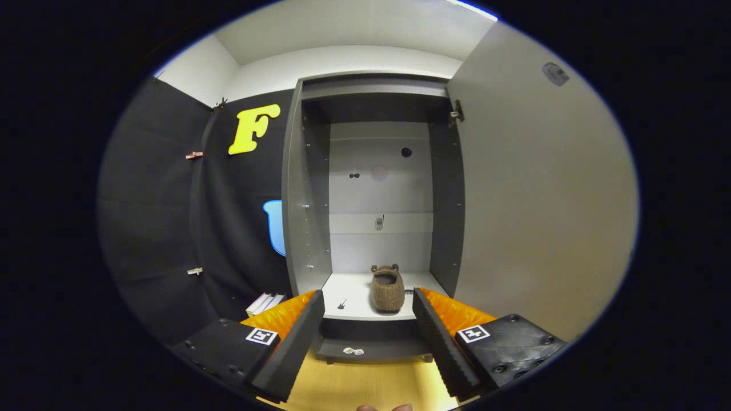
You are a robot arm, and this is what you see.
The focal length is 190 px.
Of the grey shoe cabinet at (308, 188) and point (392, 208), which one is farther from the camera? point (392, 208)
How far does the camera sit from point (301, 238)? 38.0cm
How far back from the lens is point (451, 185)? 42.9cm
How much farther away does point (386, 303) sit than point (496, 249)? 9.1cm
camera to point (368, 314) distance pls 34.6cm
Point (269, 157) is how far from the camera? 73.5cm
